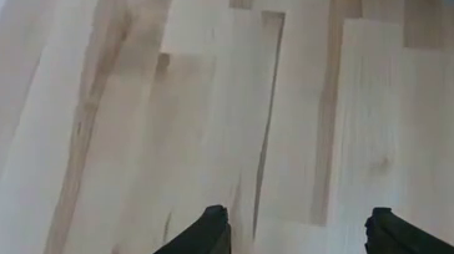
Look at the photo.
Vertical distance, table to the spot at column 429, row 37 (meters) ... 0.00
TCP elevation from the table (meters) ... 0.15
